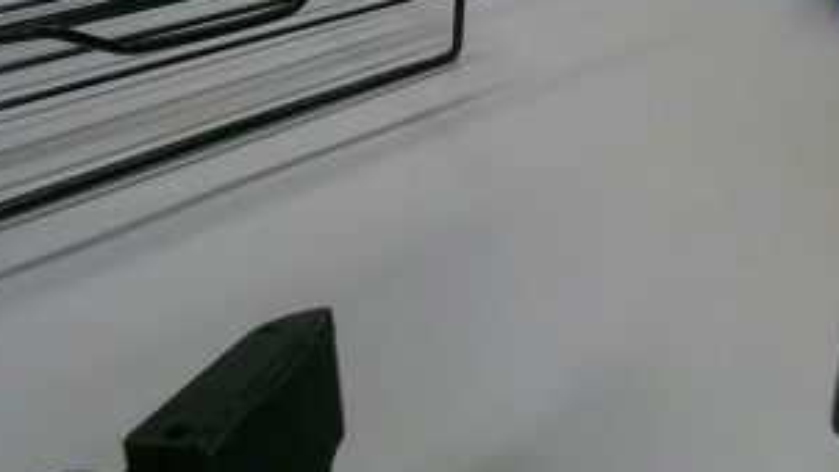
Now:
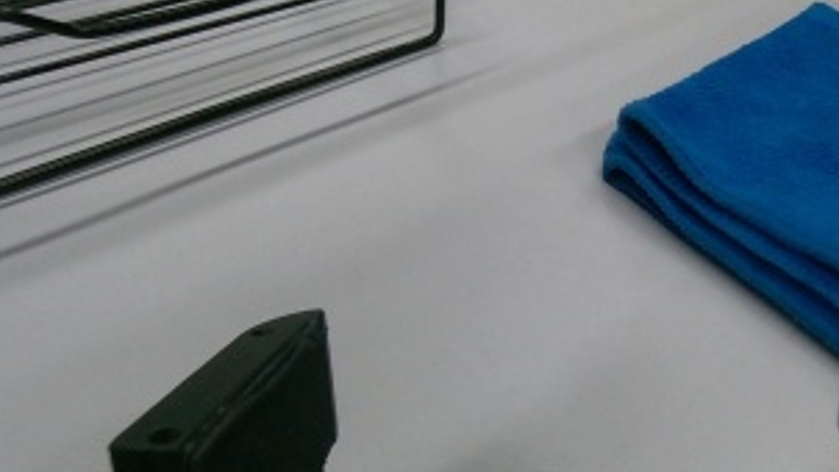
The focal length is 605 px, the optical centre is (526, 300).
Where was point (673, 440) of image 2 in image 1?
[686, 445]
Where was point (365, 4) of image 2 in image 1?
[385, 22]
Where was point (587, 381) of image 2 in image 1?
[601, 387]
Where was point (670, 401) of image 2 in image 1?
[683, 406]
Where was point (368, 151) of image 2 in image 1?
[387, 163]
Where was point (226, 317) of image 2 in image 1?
[249, 322]
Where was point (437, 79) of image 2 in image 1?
[454, 94]
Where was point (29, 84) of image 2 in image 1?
[64, 100]
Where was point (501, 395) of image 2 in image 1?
[516, 399]
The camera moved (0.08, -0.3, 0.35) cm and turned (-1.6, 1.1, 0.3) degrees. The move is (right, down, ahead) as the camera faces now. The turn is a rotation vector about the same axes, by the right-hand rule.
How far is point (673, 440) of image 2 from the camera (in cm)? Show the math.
Match in image 1: (686, 445)
Lens distortion: small
Without the rotation = (686, 445) rotated by (1.6, -1.1, -0.3) degrees = (673, 426)
Disparity in y = 426 − 440 = -14 px
Pixels from centre = 426 − 300 = 126 px
Depth = (focal length × move down − pixels from centre × move ahead) ÷ disparity = (605 × (-0.3) − 126 × 0.35) ÷ (-14) = (-181.5 − 44.1) ÷ (-14) = -225.6 ÷ (-14) = 16.1 cm
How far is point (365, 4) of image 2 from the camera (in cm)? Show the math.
Match in image 1: (385, 22)
Lens distortion: small
Without the rotation = (385, 22) rotated by (1.6, -1.1, -0.3) degrees = (369, 1)
Disparity in x = 369 − 365 = 4 px, too small to triangulate
Depth ≈ 26.6 cm
